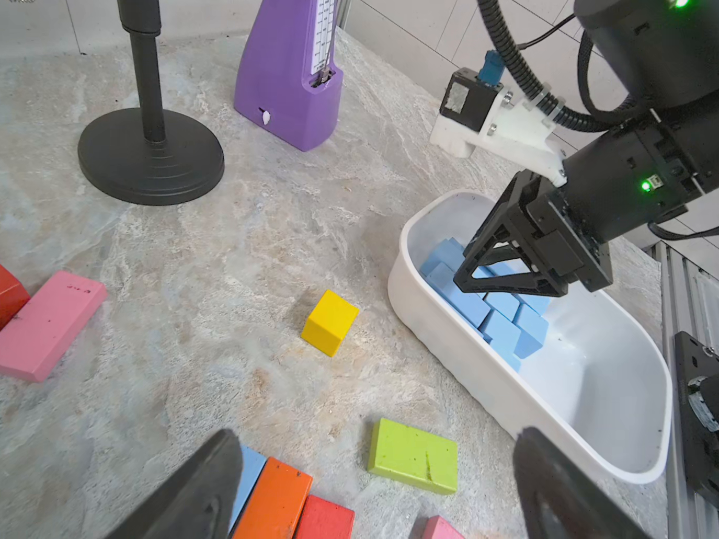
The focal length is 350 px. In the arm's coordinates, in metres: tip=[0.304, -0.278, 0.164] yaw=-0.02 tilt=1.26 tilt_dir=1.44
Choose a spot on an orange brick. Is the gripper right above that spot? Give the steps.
Orange brick: pixel (274, 500)
Where the gripper would land: (297, 520)
Error right in the image: about -0.013 m
Error up in the image: about 0.008 m
Image right, in the arm's axes = (cos(yaw), sin(yaw)) = (cos(-0.02), sin(-0.02)) = (1.000, -0.020)
Image up, in the arm's axes = (-sin(yaw), cos(yaw)) = (0.020, 1.000)
Move = error right * image right + error up * image up = -0.013 * (1.000, -0.020) + 0.008 * (0.020, 1.000) = (-0.013, 0.008) m
Target = tip + move = (0.304, -0.278) + (-0.013, 0.008) = (0.291, -0.270) m
Length of the move = sqrt((-0.013)^2 + 0.008^2) = 0.015 m
Lined up (within 0.02 m)? 0.015 < 0.02, so yes
